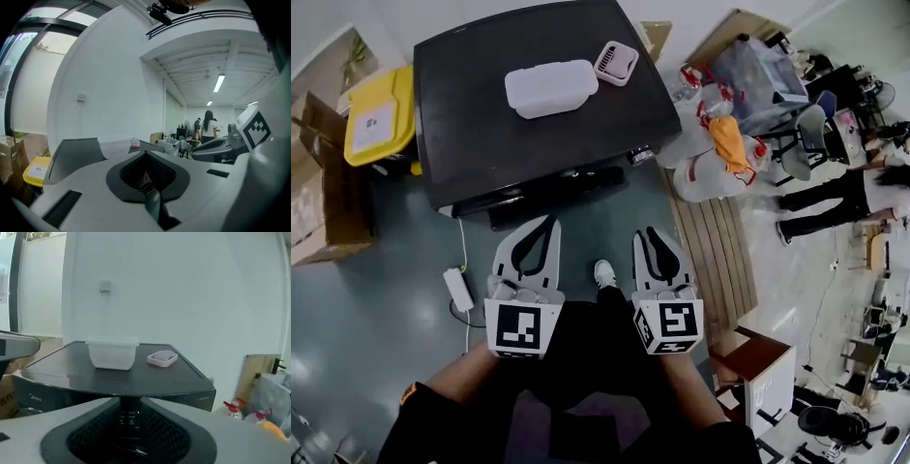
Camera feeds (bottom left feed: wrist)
Along the viewing direction, how far away is the machine at [72, 365]? Tell me briefly. The machine at [72, 365] is at a depth of 411 millimetres.
From the machine at [72, 365], how far is the surface at [59, 370]? Answer in a sentence. Measured in 3D, the distance from the machine at [72, 365] to the surface at [59, 370] is 52 millimetres.
The surface at [87, 376] is less than 200 millimetres from camera, true? Reply YES or NO. NO
The surface at [14, 310] and the surface at [157, 297]: which of them is farther from the lens? Answer in a sentence. Seen from the camera, of the surface at [14, 310] and the surface at [157, 297] the further one is the surface at [14, 310].
Compute the norm of the vector from the surface at [14, 310] to the surface at [232, 363]. Answer in a sentence. From the surface at [14, 310] to the surface at [232, 363] it is 2667 millimetres.
Is it the surface at [229, 413] or the surface at [232, 363] that's farther from the camera? Answer in a sentence. Given the surface at [229, 413] and the surface at [232, 363], the farther one from the lens is the surface at [232, 363].
